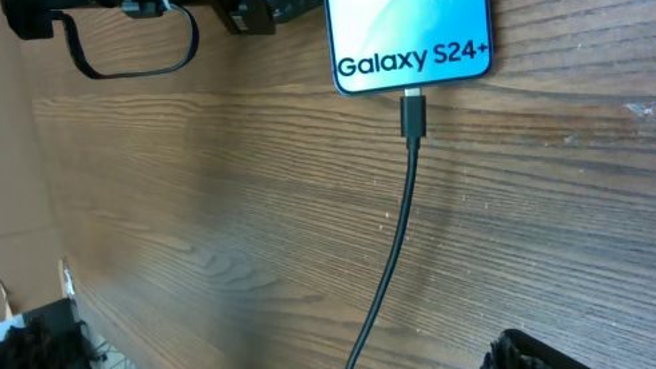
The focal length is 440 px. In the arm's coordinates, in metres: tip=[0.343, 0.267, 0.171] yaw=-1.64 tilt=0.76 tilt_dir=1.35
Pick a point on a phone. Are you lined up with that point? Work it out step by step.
Phone: pixel (409, 10)
Where the gripper would land if lowered straight down: (527, 178)
Error right in the picture ~ -0.054 m
Error up in the picture ~ 0.079 m
Picture right, in the arm's axes = (cos(yaw), sin(yaw)) = (cos(-1.64), sin(-1.64)) = (-0.069, -0.998)
Picture up, in the arm's axes = (-sin(yaw), cos(yaw)) = (0.998, -0.069)
Move = error right * picture right + error up * picture up = -0.054 * (-0.069, -0.998) + 0.079 * (0.998, -0.069) = (0.083, 0.048) m
Target = tip + move = (0.343, 0.267) + (0.083, 0.048) = (0.426, 0.315) m
Distance to move = sqrt(0.083**2 + 0.048**2) = 0.096 m
Lined up (within 0.02 m)? 0.096 >= 0.02, so no
